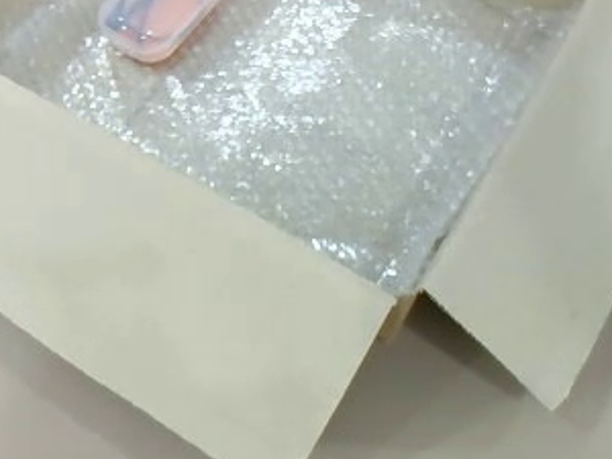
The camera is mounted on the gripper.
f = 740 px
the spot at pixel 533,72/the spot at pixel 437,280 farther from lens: spot at pixel 533,72
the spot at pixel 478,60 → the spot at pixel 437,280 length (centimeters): 21
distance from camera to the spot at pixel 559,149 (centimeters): 37
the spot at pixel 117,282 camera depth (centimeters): 38
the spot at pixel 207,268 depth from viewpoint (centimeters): 36
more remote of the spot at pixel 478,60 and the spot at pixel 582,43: spot at pixel 478,60
